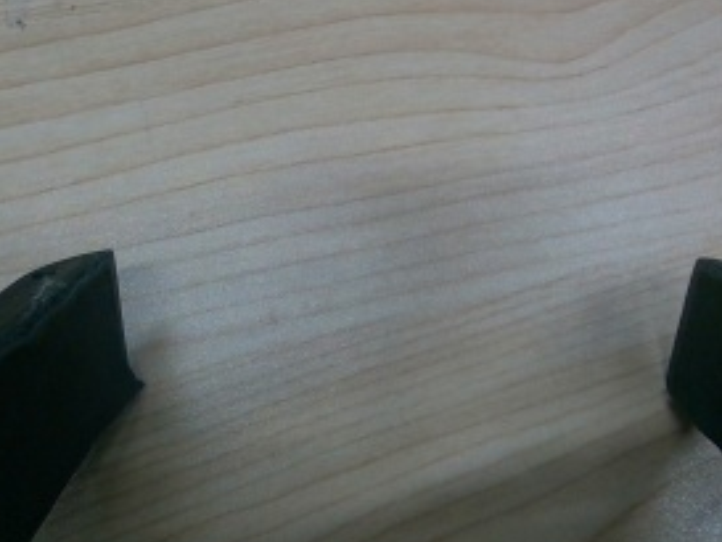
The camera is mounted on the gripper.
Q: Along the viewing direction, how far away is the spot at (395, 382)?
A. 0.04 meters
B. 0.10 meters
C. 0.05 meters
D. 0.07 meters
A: B. 0.10 meters
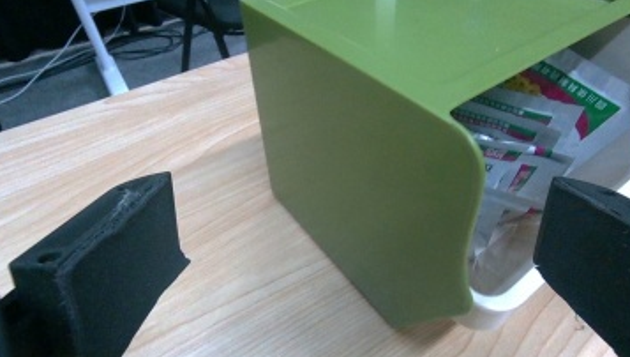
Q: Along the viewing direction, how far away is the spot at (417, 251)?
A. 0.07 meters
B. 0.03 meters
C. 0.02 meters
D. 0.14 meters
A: D. 0.14 meters
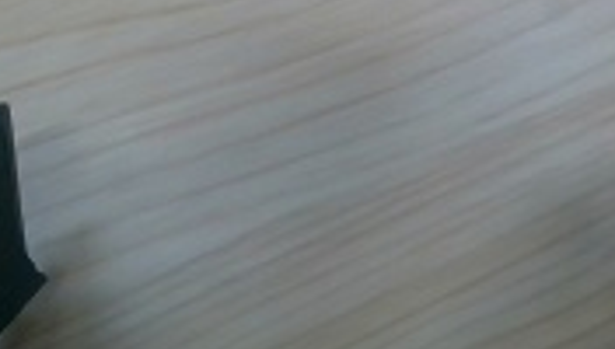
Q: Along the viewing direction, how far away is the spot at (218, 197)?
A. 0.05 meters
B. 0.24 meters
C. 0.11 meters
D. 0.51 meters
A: C. 0.11 meters
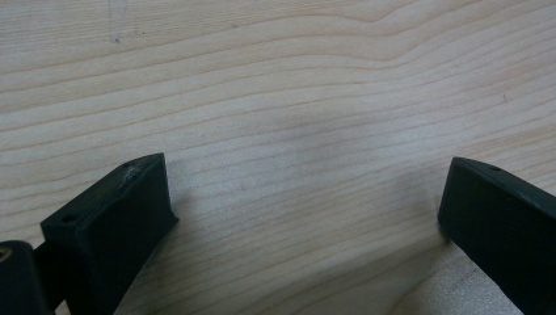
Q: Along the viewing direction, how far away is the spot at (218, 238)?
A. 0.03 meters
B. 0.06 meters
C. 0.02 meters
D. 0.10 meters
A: D. 0.10 meters
